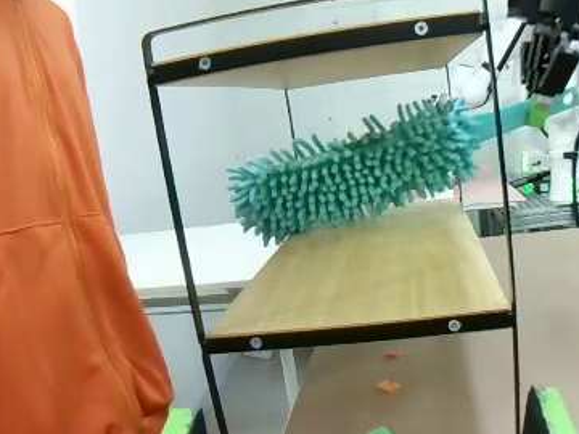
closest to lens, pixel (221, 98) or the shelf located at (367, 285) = shelf located at (367, 285)
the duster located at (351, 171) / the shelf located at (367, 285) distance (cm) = 20.1
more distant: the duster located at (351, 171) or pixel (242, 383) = pixel (242, 383)
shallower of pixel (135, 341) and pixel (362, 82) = pixel (135, 341)
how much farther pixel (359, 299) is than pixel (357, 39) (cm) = 7.4
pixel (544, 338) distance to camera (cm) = 62.5
